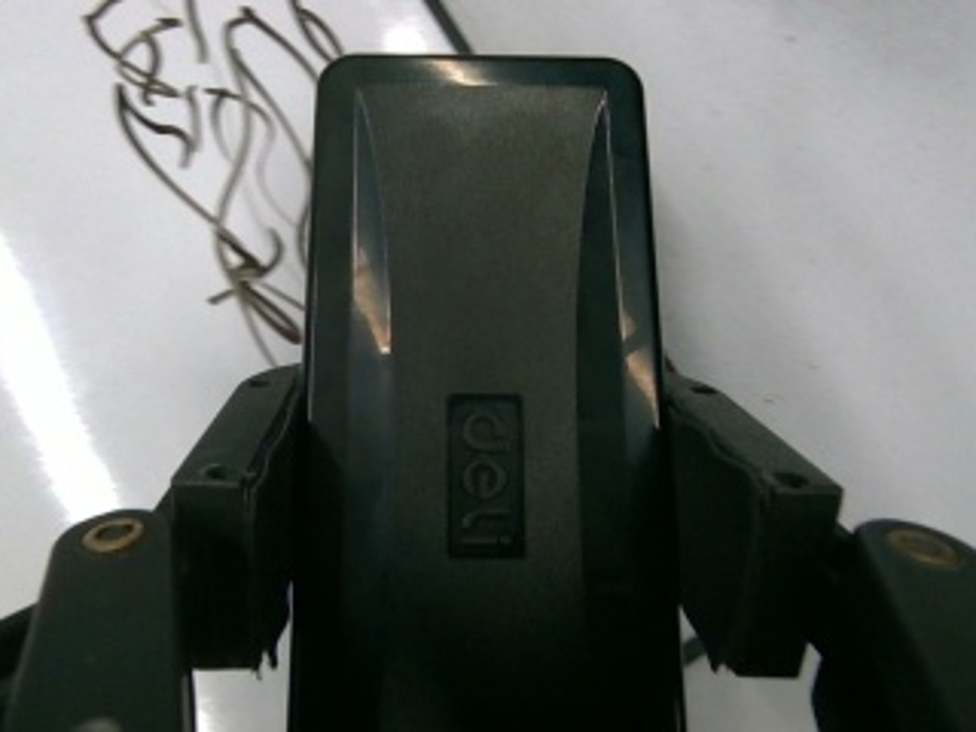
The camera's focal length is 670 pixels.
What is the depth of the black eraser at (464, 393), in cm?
7.8
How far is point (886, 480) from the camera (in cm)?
12.1
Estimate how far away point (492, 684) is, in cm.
7.1
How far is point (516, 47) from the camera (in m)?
0.137
